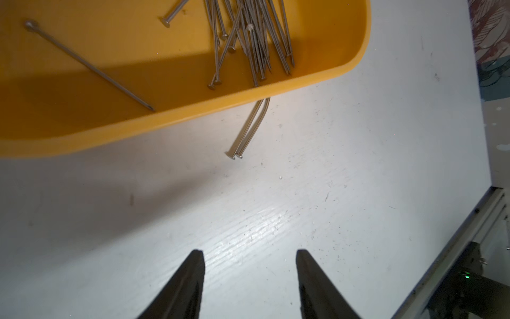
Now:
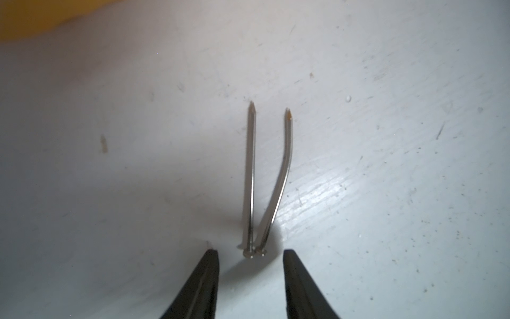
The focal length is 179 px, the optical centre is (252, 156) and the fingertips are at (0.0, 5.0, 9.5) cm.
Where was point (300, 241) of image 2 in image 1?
[250, 264]
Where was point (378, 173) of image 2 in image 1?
[296, 220]
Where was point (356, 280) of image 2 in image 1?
[282, 290]
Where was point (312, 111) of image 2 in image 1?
[261, 183]
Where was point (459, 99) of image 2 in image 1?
[335, 180]
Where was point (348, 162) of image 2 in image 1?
[279, 213]
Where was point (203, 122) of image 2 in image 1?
[199, 187]
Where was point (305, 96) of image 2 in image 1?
[257, 175]
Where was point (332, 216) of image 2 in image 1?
[269, 247]
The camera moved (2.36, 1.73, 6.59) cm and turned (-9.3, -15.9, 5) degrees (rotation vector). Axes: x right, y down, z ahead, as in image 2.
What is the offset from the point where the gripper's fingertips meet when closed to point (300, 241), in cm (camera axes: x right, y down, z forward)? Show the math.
In image 1: (250, 264)
Lens distortion: small, but non-square pixels can throw off triangulation
Depth ≈ 10.5 cm
Right of the camera ≈ 2.8 cm
Down from the camera ≈ 4.7 cm
From the fingertips = (right, down, depth) - fingertips = (2.8, 4.7, 10.5) - (0.0, 5.0, 9.5) = (2.8, -0.3, 1.0) cm
Would the fingertips close on that exact spot? maybe
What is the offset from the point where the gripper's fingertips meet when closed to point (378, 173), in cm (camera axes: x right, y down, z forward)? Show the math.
In image 1: (296, 220)
Lens distortion: small, but non-square pixels can throw off triangulation
Depth ≈ 10.8 cm
Right of the camera = (x - centre x) · depth / focal length = (378 - 252) · 10.8 / 179 = 7.6 cm
Down from the camera = (y - centre y) · depth / focal length = (173 - 156) · 10.8 / 179 = 1.0 cm
From the fingertips = (right, down, depth) - fingertips = (7.6, 1.0, 10.8) - (0.0, 5.0, 9.5) = (7.6, -4.0, 1.3) cm
Would the fingertips close on that exact spot? no
